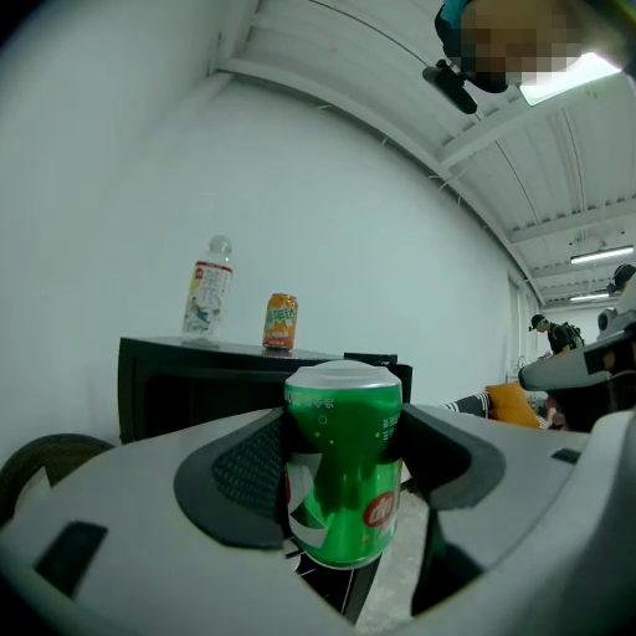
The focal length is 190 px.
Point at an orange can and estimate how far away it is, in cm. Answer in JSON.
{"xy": [281, 322], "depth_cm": 36.0}
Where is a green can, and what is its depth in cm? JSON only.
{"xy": [344, 467], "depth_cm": 8.6}
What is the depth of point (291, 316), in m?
0.374
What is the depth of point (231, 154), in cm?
70.5
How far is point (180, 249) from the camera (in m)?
0.598
